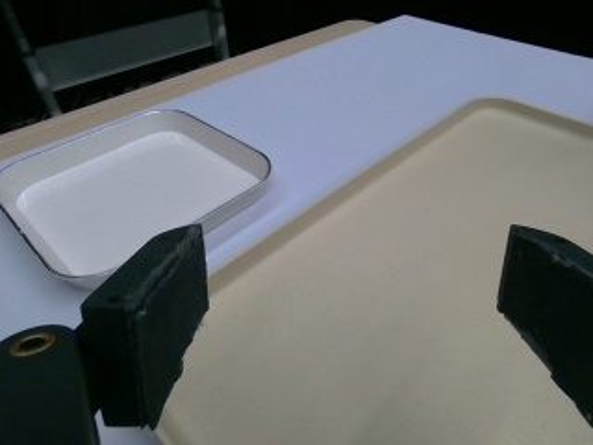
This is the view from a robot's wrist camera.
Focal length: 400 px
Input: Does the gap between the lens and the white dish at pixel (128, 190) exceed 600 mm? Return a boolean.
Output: false
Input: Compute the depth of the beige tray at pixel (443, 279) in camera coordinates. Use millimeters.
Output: 227 mm
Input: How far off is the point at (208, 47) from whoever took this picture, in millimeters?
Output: 1835 mm
